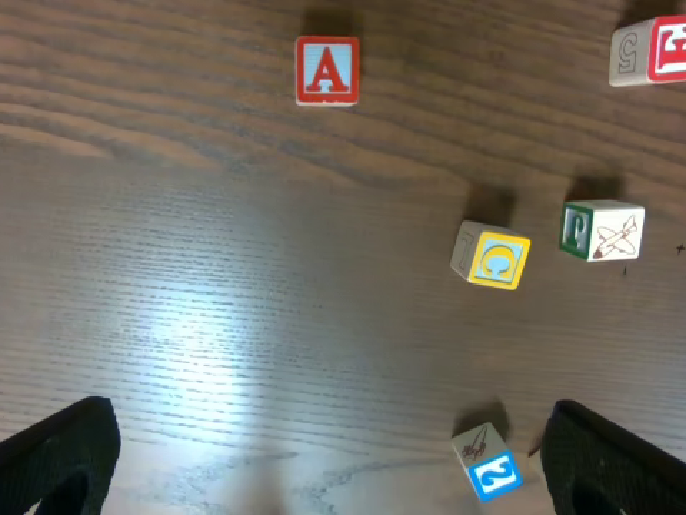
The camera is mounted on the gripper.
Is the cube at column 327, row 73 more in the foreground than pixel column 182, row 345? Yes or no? Yes
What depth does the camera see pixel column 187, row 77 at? About 241 mm
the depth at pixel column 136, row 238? About 259 mm
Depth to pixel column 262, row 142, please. About 254 mm
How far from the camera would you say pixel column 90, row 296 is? About 265 mm
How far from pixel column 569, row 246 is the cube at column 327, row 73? About 173 mm
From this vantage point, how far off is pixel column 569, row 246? About 278 mm
